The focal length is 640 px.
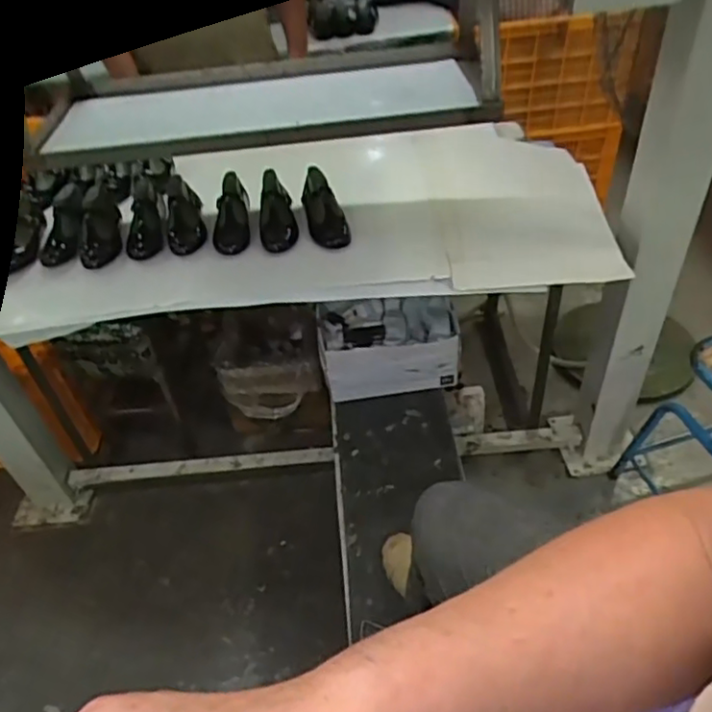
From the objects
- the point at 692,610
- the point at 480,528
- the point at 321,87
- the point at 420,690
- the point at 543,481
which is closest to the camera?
the point at 420,690

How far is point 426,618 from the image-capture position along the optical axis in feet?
0.966

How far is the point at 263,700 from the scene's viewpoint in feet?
0.809

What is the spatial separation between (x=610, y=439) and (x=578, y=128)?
965 mm

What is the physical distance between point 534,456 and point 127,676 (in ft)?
3.471

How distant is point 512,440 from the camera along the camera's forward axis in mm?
1601

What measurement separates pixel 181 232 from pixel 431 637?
1.125m

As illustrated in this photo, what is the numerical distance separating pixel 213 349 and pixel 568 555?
1660mm

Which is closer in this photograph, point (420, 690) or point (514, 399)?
point (420, 690)

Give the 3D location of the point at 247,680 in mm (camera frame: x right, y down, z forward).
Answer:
(-228, 682, 1350)

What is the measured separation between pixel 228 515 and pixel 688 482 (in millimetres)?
1141

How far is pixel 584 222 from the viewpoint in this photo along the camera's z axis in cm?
118.7

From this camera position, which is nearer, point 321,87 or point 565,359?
point 321,87

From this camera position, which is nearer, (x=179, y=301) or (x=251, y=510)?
(x=179, y=301)

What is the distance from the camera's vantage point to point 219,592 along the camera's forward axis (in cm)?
148.6

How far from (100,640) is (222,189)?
1025 millimetres

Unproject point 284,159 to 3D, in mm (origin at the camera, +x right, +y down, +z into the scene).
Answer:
(-142, -392, 1284)

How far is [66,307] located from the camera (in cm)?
120.4

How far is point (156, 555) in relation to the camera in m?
1.546

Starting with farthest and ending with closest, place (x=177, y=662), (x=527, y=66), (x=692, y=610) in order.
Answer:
1. (x=527, y=66)
2. (x=177, y=662)
3. (x=692, y=610)

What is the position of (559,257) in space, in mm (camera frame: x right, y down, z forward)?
(355, -172, 1121)

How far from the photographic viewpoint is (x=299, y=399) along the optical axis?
66.96 inches

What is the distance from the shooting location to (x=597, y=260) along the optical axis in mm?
1122
